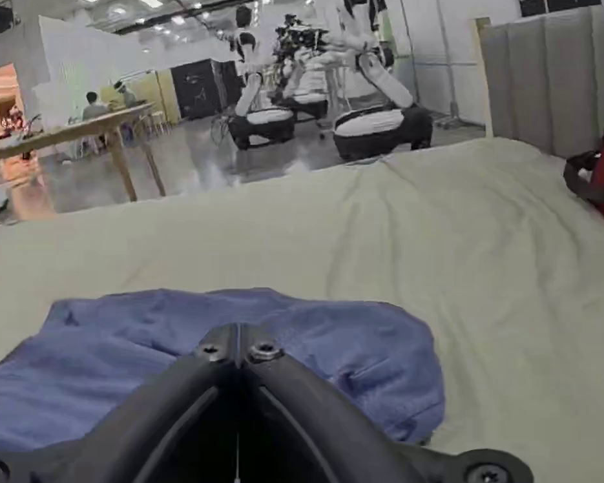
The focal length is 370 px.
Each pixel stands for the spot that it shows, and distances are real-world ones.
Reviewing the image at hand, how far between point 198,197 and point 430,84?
10.580ft

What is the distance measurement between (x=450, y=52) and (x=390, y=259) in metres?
3.083

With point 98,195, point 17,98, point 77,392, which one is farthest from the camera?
point 17,98

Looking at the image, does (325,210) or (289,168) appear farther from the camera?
(289,168)

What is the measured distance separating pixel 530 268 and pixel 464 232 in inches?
5.74

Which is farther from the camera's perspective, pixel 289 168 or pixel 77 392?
pixel 289 168

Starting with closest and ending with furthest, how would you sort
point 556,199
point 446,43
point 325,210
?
point 556,199 → point 325,210 → point 446,43

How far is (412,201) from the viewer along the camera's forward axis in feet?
2.455

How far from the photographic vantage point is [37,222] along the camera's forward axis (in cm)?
106.0

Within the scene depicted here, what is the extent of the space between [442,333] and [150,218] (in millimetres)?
798

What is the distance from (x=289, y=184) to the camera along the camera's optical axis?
1014 millimetres

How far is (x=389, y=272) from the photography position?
21.12 inches

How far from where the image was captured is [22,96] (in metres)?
5.336

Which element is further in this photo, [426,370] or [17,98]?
[17,98]

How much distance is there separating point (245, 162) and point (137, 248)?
276.1 centimetres

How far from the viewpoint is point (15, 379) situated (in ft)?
1.148

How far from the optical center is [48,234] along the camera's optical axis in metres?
0.932

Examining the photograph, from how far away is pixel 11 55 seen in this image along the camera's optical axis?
4.923 metres

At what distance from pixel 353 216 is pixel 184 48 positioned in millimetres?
8017

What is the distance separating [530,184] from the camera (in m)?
0.681

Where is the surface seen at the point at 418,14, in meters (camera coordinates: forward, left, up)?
(3.128, -1.271, 2.202)

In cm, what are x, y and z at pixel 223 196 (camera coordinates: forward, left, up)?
(100.7, 22.0, 12.4)

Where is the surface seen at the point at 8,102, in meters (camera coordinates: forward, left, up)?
(5.448, 5.998, 2.657)
